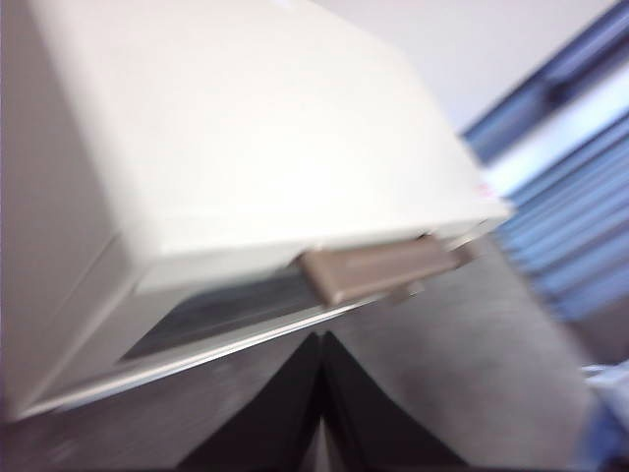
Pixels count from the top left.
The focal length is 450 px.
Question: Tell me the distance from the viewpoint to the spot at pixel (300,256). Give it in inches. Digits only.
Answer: 7.8

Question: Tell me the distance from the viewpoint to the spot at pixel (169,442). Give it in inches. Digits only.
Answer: 12.0

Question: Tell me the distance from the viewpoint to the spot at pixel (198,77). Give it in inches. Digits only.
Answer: 7.1

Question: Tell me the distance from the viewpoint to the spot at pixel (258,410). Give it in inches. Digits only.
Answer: 3.2

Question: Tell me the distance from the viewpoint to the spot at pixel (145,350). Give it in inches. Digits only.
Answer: 9.5

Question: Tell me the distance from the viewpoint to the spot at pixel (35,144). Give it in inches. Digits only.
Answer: 6.3

